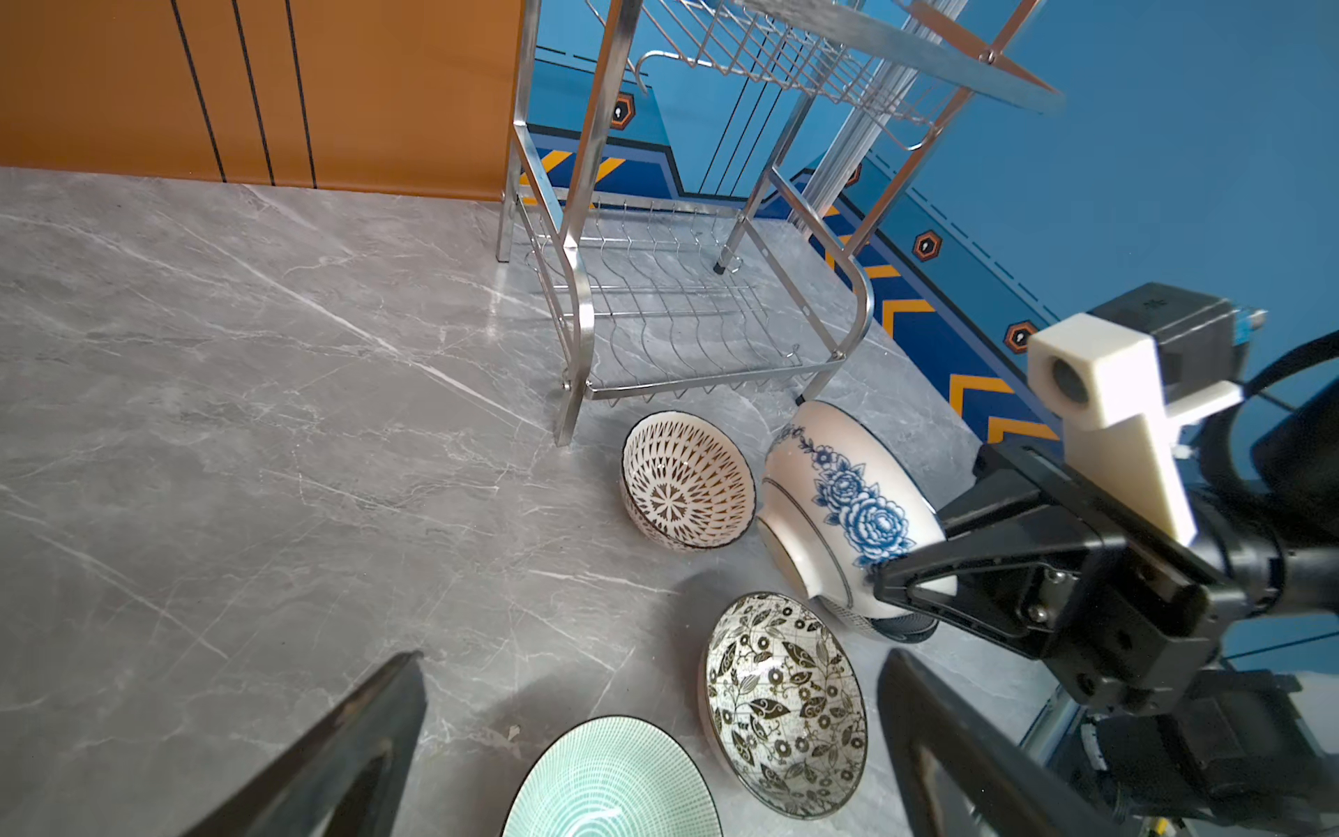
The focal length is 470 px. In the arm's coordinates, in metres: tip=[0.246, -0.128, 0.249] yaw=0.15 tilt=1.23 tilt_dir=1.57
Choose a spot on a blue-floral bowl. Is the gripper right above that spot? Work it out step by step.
Blue-floral bowl: at (840, 501)
Where the gripper would land: (497, 791)
Error right in the picture ≈ 0.110 m
Error up in the picture ≈ 0.088 m
Picture right, in the arm's axes = (cos(yaw), sin(yaw)) = (cos(0.15), sin(0.15)) = (0.989, 0.149)
Picture up, in the arm's axes = (-sin(yaw), cos(yaw)) = (-0.149, 0.989)
Move = error right × picture right + error up × picture up = 0.110 × (0.989, 0.149) + 0.088 × (-0.149, 0.989) = (0.096, 0.103) m
Goal = tip + move = (0.246, -0.128) + (0.096, 0.103) = (0.342, -0.025) m
Length of the move = √(0.096² + 0.103²) = 0.141 m
Lined up (within 0.02 m)? 0.141 ≥ 0.02, so no
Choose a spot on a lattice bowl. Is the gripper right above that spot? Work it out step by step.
Lattice bowl: at (685, 482)
Where the gripper would land: (497, 791)
Error right in the picture ≈ 0.116 m
Error up in the picture ≈ 0.204 m
Picture right, in the arm's axes = (cos(yaw), sin(yaw)) = (cos(0.15), sin(0.15)) = (0.989, 0.149)
Picture up, in the arm's axes = (-sin(yaw), cos(yaw)) = (-0.149, 0.989)
Move = error right × picture right + error up × picture up = 0.116 × (0.989, 0.149) + 0.204 × (-0.149, 0.989) = (0.084, 0.219) m
Goal = tip + move = (0.246, -0.128) + (0.084, 0.219) = (0.330, 0.091) m
Length of the move = √(0.084² + 0.219²) = 0.235 m
Lined up (within 0.02 m)? 0.235 ≥ 0.02, so no
